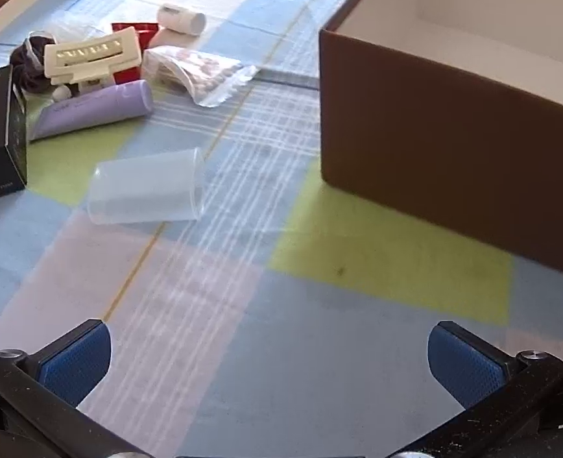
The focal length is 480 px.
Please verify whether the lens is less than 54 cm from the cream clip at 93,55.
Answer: yes
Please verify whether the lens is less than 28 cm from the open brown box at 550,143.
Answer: yes
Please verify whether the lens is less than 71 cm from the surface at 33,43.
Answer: yes
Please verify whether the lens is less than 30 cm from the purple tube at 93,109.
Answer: no
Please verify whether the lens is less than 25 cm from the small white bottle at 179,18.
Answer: no
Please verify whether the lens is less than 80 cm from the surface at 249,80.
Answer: yes
